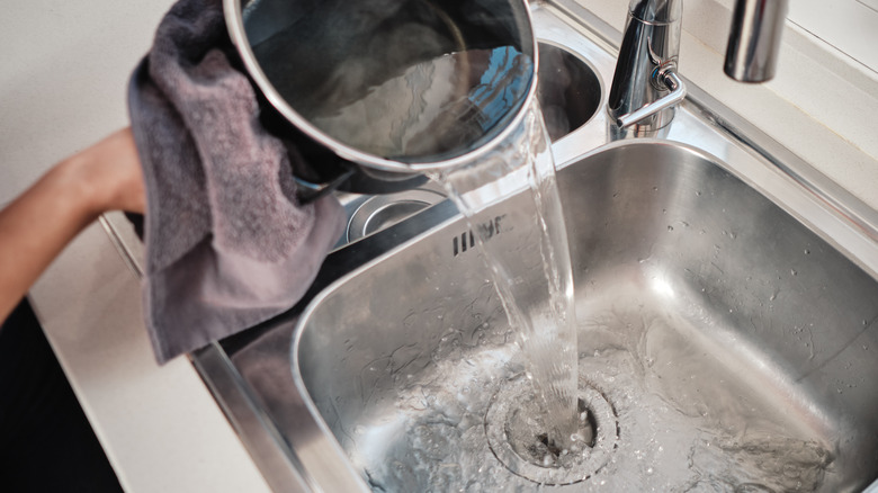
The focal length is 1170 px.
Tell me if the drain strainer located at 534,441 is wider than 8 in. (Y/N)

N.

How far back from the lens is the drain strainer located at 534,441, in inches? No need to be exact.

39 in, roughly.

